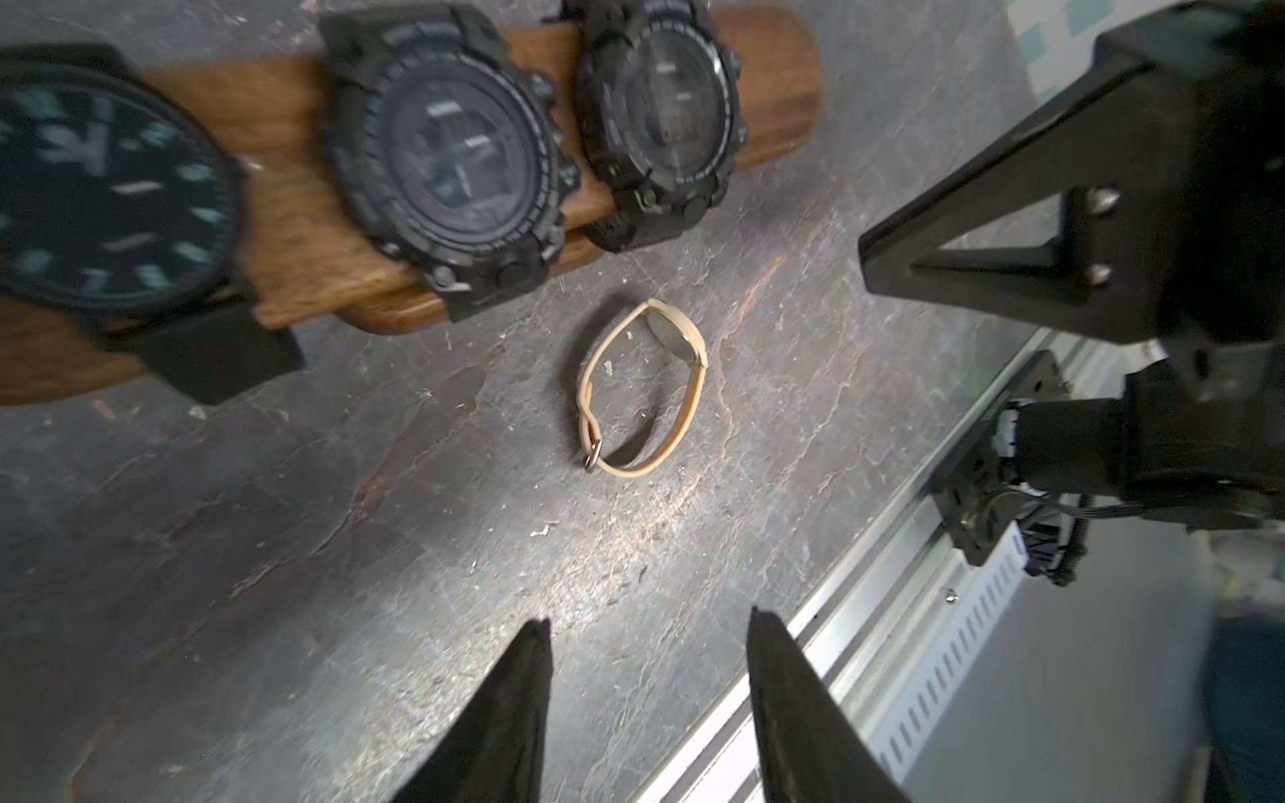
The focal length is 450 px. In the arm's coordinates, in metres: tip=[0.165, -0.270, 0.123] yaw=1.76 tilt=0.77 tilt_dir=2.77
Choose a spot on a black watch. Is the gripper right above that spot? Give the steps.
Black watch: at (122, 207)
Going straight down, the gripper lands at: (532, 556)
Error right in the image ≈ -0.095 m
Error up in the image ≈ 0.077 m
Image right, in the arm's axes = (cos(yaw), sin(yaw)) = (cos(1.76), sin(1.76)) = (-0.188, 0.982)
Image up, in the arm's axes = (-sin(yaw), cos(yaw)) = (-0.982, -0.188)
Move = error right * image right + error up * image up = -0.095 * (-0.188, 0.982) + 0.077 * (-0.982, -0.188) = (-0.058, -0.108) m
Target = tip + move = (0.165, -0.270) + (-0.058, -0.108) = (0.107, -0.378) m
Length of the move = sqrt((-0.058)^2 + (-0.108)^2) = 0.123 m
Lined up (within 0.02 m)? 0.123 >= 0.02, so no
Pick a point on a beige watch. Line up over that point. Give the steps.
Beige watch: at (671, 324)
Going straight down, the gripper lands at: (532, 556)
Error right in the image ≈ 0.048 m
Error up in the image ≈ 0.092 m
Image right, in the arm's axes = (cos(yaw), sin(yaw)) = (cos(1.76), sin(1.76)) = (-0.188, 0.982)
Image up, in the arm's axes = (-sin(yaw), cos(yaw)) = (-0.982, -0.188)
Move = error right * image right + error up * image up = 0.048 * (-0.188, 0.982) + 0.092 * (-0.982, -0.188) = (-0.099, 0.030) m
Target = tip + move = (0.165, -0.270) + (-0.099, 0.030) = (0.066, -0.240) m
Length of the move = sqrt((-0.099)^2 + 0.030^2) = 0.103 m
Lined up to begin with (within 0.02 m)? 0.103 >= 0.02, so no
